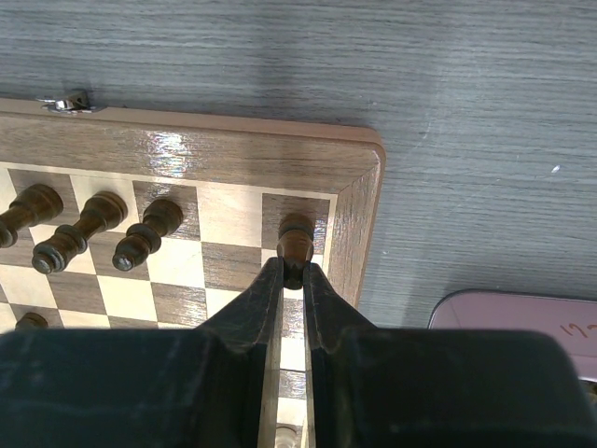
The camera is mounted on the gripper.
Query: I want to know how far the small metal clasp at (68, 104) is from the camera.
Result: In this image, the depth of the small metal clasp at (68, 104) is roughly 16.4 centimetres.
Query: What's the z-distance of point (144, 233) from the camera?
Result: From the lens, point (144, 233) is about 14.9 centimetres away.
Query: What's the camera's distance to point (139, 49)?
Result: The depth of point (139, 49) is 16.2 centimetres.
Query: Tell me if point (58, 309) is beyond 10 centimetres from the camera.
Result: Yep
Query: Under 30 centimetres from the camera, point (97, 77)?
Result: Yep
